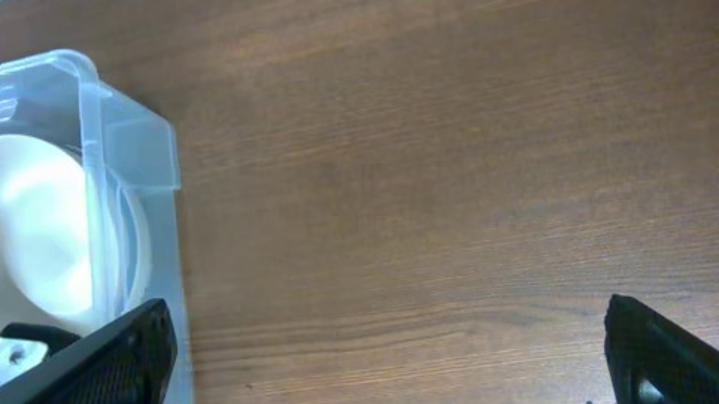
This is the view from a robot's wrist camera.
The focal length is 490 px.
### The gripper needs to line up with the container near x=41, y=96; what side-to-side move does that take? (Unit: inches) Number only. Use signs: + is right.
-10.8

